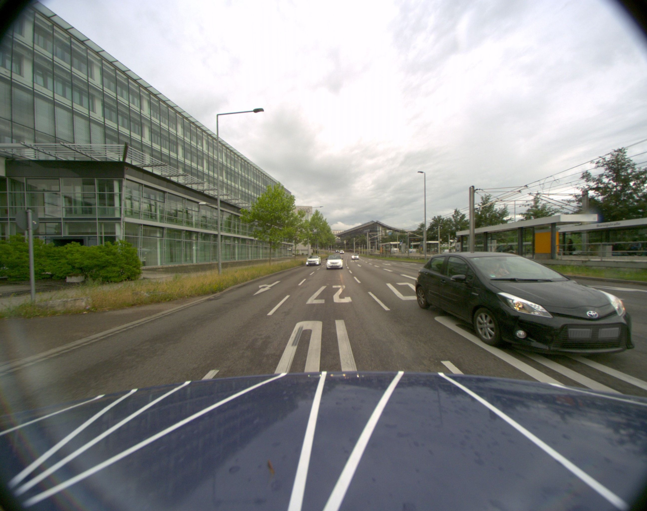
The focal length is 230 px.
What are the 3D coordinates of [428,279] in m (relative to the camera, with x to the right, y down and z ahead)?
(2.62, 0.54, 5.72)

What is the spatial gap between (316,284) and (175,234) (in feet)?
69.2

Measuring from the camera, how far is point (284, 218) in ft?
78.2

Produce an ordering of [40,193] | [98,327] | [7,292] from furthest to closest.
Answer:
1. [40,193]
2. [7,292]
3. [98,327]

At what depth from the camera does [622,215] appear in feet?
90.8

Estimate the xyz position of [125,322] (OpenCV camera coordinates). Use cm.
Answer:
(-545, 176, 622)

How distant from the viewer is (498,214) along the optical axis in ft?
171

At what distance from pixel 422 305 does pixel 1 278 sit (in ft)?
78.4

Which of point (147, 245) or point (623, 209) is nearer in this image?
point (147, 245)

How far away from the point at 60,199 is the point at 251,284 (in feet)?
60.1

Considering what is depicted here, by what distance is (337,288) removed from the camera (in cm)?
1108

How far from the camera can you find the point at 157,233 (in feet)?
75.1

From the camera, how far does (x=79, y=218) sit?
18.5m

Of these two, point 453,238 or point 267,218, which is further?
point 453,238

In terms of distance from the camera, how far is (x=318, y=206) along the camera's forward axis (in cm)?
4636

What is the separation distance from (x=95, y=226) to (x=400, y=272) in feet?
88.1

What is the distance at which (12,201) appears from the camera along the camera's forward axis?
1819cm

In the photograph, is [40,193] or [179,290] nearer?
[179,290]

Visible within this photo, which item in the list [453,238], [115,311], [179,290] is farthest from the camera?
[453,238]

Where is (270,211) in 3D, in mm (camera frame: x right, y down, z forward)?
(-5518, -4727, 23121)

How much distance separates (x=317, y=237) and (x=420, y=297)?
48168 millimetres

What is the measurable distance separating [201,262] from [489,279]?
31755 mm

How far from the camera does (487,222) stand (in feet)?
164
